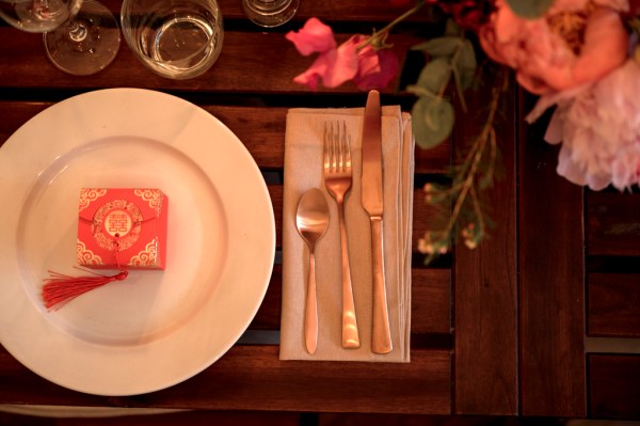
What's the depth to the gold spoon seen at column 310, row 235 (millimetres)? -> 854mm
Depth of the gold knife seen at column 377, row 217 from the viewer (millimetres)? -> 849mm
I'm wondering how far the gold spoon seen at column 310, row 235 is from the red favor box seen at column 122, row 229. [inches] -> 6.5in
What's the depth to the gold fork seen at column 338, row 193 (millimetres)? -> 856mm
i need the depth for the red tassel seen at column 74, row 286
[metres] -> 0.840m
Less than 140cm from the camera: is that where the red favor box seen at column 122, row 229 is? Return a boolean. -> true
